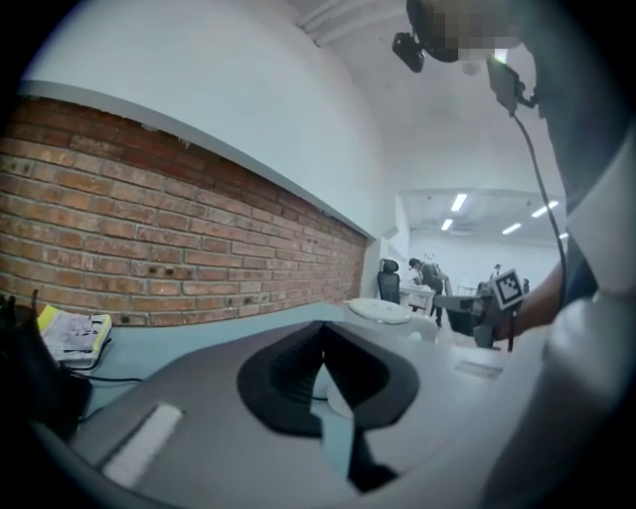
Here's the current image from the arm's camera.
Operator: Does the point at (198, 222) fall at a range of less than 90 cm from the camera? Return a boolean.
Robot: true
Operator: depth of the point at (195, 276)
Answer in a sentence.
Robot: The depth of the point at (195, 276) is 46.1 cm.
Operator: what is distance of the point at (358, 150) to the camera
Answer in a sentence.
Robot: In camera coordinates, the point at (358, 150) has a depth of 118.9 cm.
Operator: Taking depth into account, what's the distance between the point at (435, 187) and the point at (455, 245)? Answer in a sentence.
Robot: Going straight from the point at (435, 187) to the point at (455, 245) covers 414.0 cm.
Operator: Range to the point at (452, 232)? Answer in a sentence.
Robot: The camera sees the point at (452, 232) at a depth of 420.7 cm.
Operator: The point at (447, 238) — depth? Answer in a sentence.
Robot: The point at (447, 238) is at a depth of 427.0 cm.
